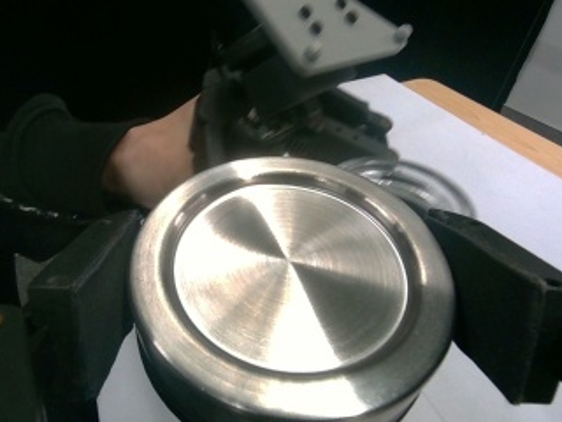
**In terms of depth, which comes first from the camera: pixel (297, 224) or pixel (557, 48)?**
pixel (297, 224)

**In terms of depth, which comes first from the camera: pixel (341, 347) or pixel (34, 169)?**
pixel (341, 347)

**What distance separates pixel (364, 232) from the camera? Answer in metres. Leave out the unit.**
0.088

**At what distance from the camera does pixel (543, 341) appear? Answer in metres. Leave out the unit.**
0.069

